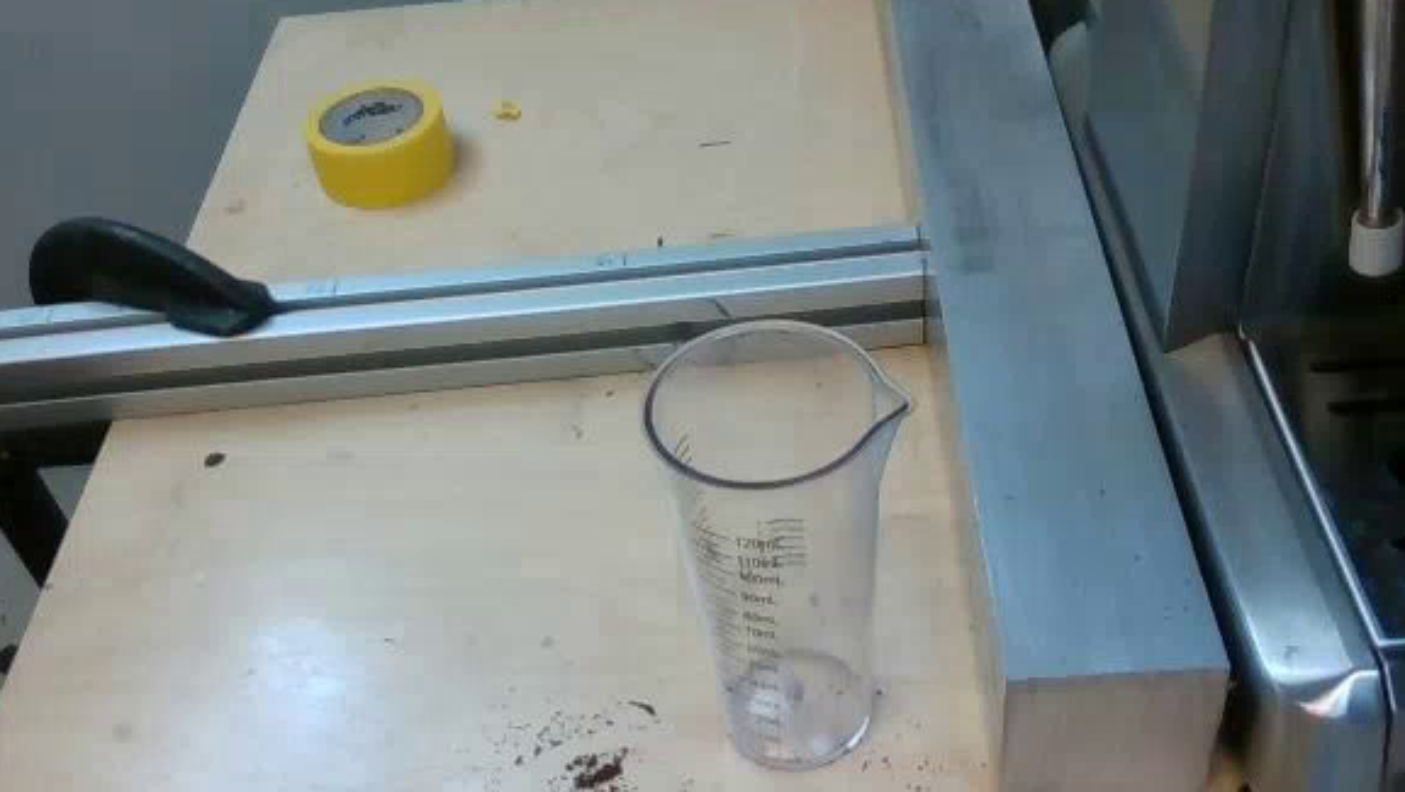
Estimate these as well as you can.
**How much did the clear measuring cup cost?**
Can't tell from the photo.

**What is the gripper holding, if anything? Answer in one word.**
Nothing

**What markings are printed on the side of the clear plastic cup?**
Volume lines labelled in mL

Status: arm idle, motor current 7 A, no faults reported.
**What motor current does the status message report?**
The reported motor current is 7 A.

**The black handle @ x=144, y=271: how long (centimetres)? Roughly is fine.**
9

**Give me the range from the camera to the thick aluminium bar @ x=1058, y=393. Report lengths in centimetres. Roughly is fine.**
40

